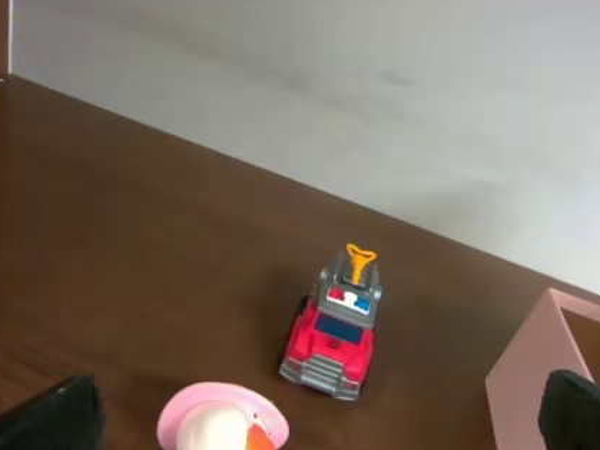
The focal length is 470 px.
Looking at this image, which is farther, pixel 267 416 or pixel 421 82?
pixel 421 82

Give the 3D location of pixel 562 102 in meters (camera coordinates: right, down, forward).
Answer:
(0.304, -0.142, 0.523)

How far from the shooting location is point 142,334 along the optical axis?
330 millimetres

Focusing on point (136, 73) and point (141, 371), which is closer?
point (141, 371)

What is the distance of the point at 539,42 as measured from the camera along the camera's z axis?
0.505 meters

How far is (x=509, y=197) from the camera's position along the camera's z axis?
1.910ft

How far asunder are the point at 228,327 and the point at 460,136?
1.237 feet

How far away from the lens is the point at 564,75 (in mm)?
512

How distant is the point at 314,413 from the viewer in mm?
310

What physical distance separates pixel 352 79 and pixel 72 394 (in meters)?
0.540

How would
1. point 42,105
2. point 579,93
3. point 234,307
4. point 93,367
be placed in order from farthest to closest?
1. point 42,105
2. point 579,93
3. point 234,307
4. point 93,367

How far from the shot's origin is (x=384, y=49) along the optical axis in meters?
0.550

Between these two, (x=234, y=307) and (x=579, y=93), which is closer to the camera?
(x=234, y=307)

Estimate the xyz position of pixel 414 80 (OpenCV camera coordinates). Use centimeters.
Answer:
(13.8, -17.3, 55.5)

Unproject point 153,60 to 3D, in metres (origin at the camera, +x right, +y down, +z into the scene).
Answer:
(-0.192, -0.216, 0.627)

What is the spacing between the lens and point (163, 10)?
0.598 meters

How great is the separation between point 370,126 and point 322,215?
0.425ft

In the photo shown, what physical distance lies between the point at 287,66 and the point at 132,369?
0.416 m

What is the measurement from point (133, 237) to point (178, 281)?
0.233ft

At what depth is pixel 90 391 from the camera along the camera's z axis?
9.4cm

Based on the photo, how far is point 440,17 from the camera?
20.51 inches

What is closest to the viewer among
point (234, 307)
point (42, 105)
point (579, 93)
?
point (234, 307)

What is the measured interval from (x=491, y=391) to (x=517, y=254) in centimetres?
29.5
